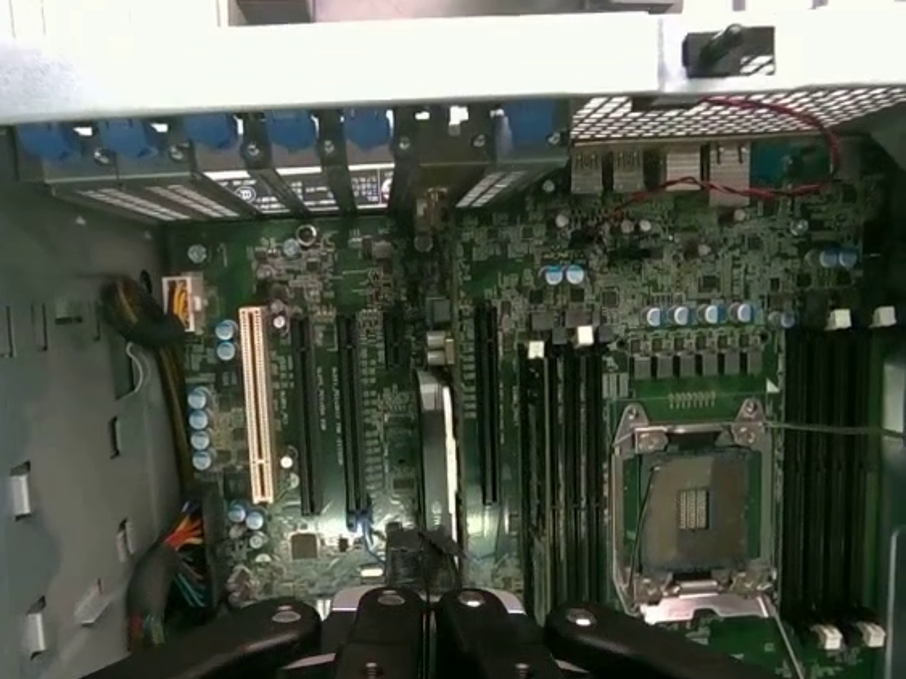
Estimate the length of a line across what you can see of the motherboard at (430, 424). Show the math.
Actual size ≈ 31.0 cm
Edges: (188, 418), (865, 436)
Size in the image = √((865 - 188)² + (436 - 418)²) = 677 px
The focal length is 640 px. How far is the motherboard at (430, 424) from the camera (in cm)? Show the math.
Distance = focal length · actual size / size in the image = 640 · 31.0 / 677 = 29.3 cm
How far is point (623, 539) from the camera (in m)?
0.30
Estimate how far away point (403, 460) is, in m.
0.29
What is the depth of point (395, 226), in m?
0.28
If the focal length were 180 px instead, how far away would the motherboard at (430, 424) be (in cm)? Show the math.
Distance = focal length · actual size / size in the image = 180 · 31.0 / 677 = 8.2 cm
